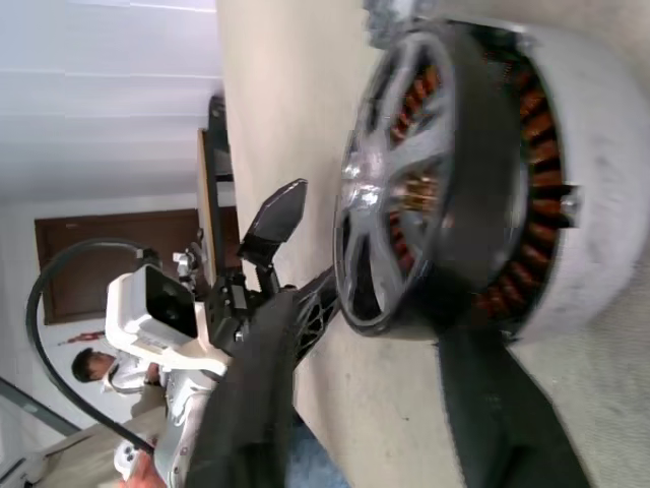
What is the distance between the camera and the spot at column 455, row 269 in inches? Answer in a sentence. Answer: The camera is 2.8 in from the spot at column 455, row 269.
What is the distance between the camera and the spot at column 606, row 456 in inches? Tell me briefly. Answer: Roughly 3.7 in from the viewpoint.
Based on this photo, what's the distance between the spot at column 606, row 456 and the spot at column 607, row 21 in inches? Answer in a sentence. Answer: That's roughly 3.9 in.
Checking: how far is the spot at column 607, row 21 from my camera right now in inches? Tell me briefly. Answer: Looks like 3.2 in.
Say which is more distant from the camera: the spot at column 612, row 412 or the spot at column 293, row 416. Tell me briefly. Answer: The spot at column 612, row 412, by depth.
